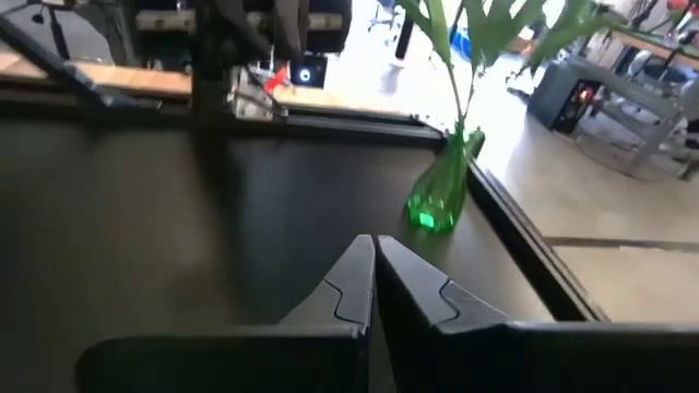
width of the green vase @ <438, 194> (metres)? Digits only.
0.047
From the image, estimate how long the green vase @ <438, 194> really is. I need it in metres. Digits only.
0.118
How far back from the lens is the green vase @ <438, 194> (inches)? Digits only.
15.9
